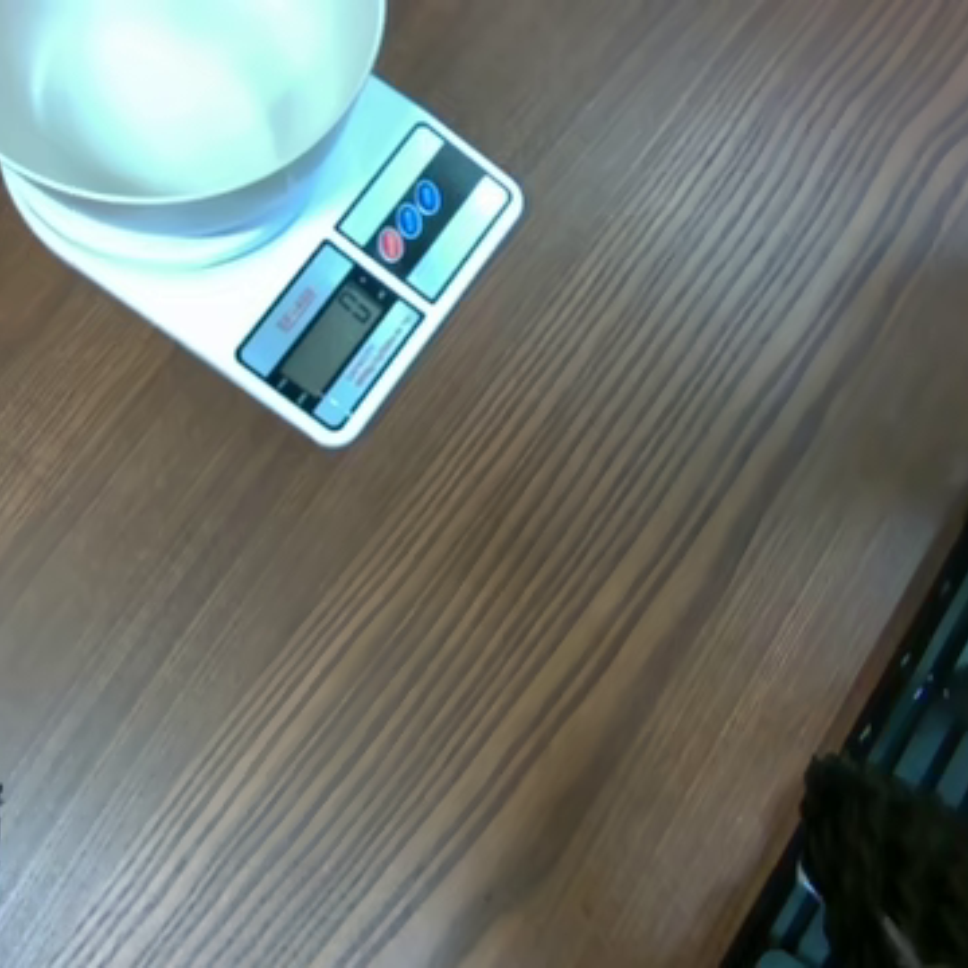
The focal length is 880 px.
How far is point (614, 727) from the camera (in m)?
0.383
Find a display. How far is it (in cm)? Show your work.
Pixel: (353, 310)
Endpoints: (297, 386), (367, 294)
Span in pixels = sqrt((367 - 297)^2 + (386 - 294)^2) = 116 px
Actual span: about 5.1 cm
Distance from the camera = focal length * actual span / span in pixels = 880 * 5.1 / 116 = 38.7 cm
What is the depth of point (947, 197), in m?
0.443
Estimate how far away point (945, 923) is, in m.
0.075
